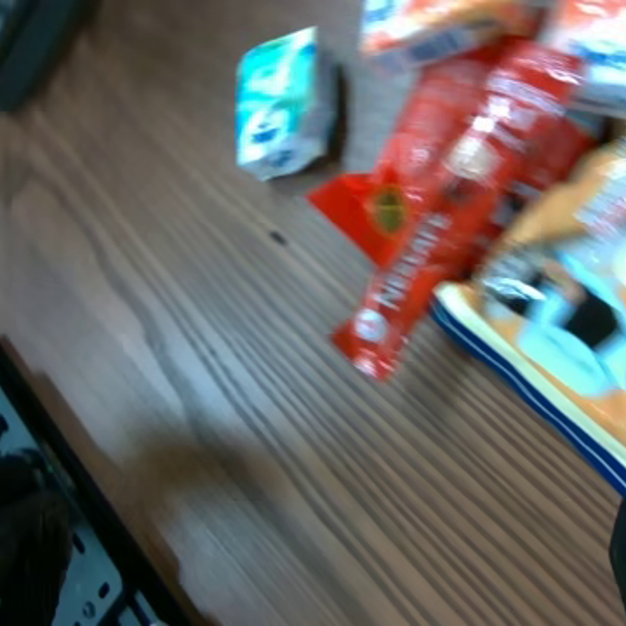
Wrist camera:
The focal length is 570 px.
Lining my fingers up with the red pouch near (x=532, y=79) takes a sideways move of 3.0 inches right.
Aiming the end effector at the red pouch near (x=532, y=79) requires, in the camera image, a move up.
